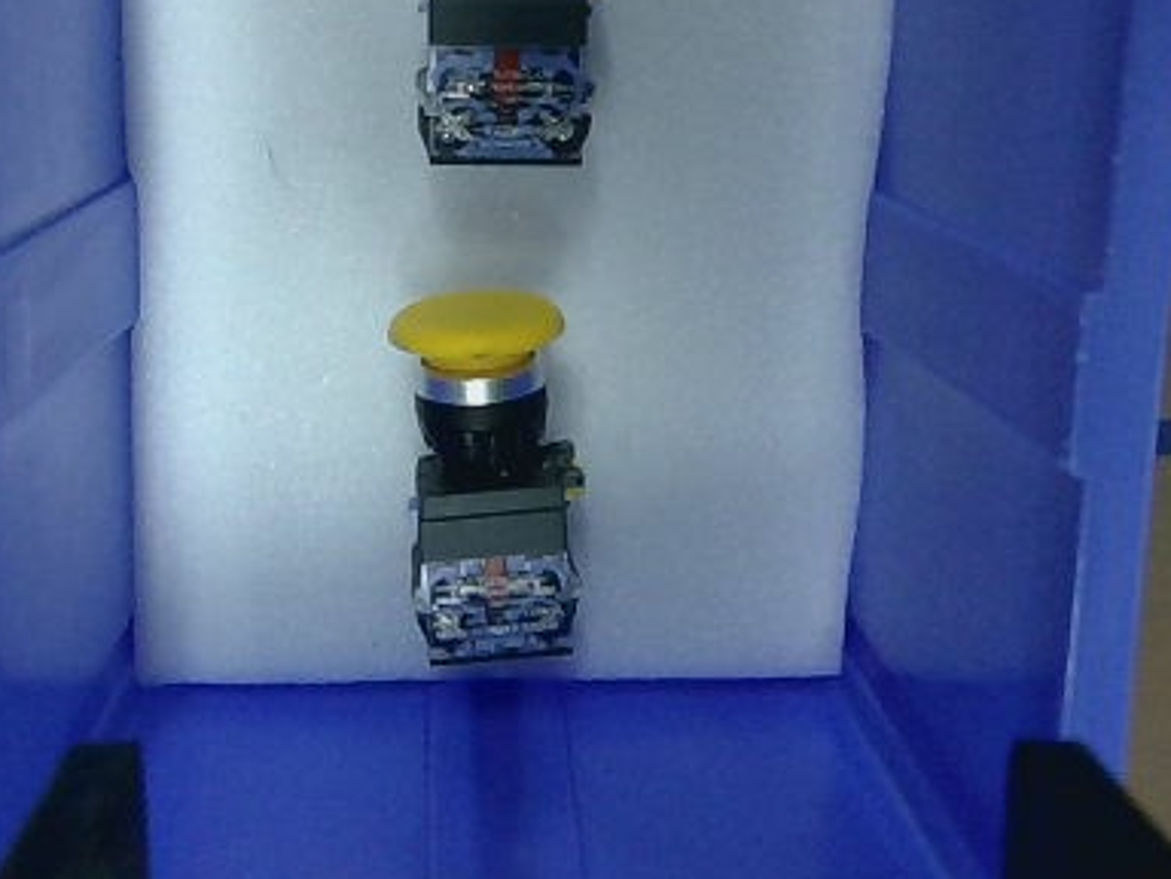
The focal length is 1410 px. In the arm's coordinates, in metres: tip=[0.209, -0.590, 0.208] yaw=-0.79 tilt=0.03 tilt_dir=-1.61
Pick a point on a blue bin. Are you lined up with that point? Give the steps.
Blue bin: pixel (779, 828)
Going straight down, the gripper lands at: (524, 435)
Offset right in the picture ≈ 0.051 m
Offset up in the picture ≈ -0.080 m
Picture right, in the arm's axes = (cos(yaw), sin(yaw)) = (cos(-0.79), sin(-0.79)) = (0.704, -0.710)
Picture up, in the arm's axes = (-sin(yaw), cos(yaw)) = (0.710, 0.704)
Move = offset right * picture right + offset up * picture up = 0.051 * (0.704, -0.710) + (-0.080) * (0.710, 0.704) = (-0.021, -0.093) m
Goal = tip + move = (0.209, -0.590) + (-0.021, -0.093) = (0.188, -0.683) m
Length of the move = sqrt((-0.021)^2 + (-0.093)^2) = 0.095 m
Lined up (within 0.02 m)? 0.095 >= 0.02, so no
